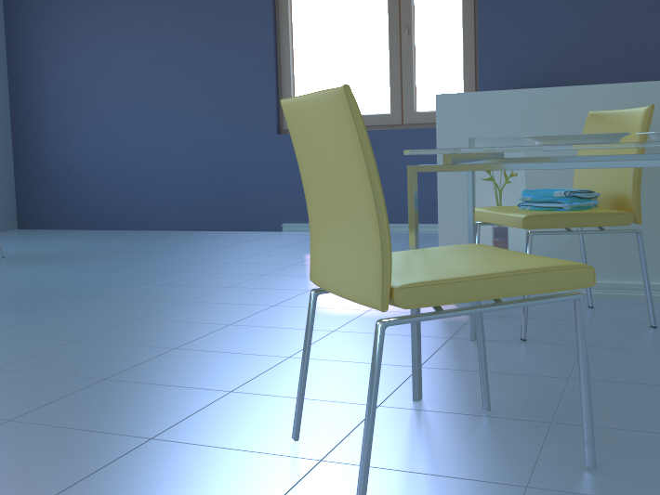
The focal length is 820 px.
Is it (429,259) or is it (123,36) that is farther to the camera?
(123,36)

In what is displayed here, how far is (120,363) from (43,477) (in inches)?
33.0

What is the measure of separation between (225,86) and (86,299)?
9.80 ft

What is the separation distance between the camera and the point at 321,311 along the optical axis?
3.05m

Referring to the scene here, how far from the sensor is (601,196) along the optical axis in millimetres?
2758

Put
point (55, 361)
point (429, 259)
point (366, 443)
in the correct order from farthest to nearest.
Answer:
point (55, 361) → point (429, 259) → point (366, 443)

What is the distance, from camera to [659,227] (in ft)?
9.98

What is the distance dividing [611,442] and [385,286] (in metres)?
0.65

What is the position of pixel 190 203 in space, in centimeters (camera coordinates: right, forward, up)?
(-108, 631, 34)

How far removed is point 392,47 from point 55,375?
3.94 m

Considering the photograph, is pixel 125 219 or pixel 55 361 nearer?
pixel 55 361

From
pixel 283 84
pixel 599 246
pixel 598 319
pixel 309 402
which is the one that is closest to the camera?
pixel 309 402

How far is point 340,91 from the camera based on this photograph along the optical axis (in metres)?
1.31

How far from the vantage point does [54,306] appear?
3.31 m

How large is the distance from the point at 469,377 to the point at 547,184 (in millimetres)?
1266

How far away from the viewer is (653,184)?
3029 mm

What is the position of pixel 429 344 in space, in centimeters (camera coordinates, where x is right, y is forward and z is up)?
(30, 251, -29)

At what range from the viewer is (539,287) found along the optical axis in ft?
4.73

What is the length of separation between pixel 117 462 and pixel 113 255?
11.3 ft

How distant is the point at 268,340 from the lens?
8.59 feet

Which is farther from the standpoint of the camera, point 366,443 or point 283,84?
point 283,84

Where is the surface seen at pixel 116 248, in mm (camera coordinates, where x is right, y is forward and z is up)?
(-1385, 5314, -6)

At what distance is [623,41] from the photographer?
5036 mm
